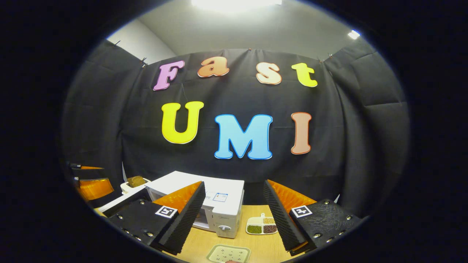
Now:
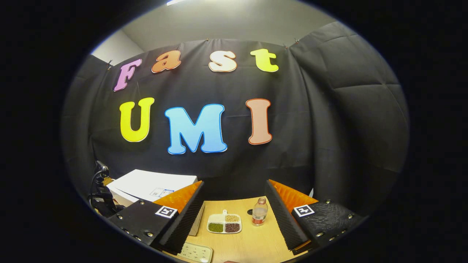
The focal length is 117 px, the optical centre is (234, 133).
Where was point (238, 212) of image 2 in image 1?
hidden
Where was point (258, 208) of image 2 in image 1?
hidden
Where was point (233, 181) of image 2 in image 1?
hidden
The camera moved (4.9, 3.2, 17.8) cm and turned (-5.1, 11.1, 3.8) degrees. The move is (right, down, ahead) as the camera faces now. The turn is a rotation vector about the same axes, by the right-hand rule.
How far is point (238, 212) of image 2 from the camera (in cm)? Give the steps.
Same point in image 1: hidden, so can't triangulate
Estimated depth ≈ 52.1 cm
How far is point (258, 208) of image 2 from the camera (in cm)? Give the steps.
Same point in image 1: hidden, so can't triangulate
Estimated depth ≈ 36.8 cm
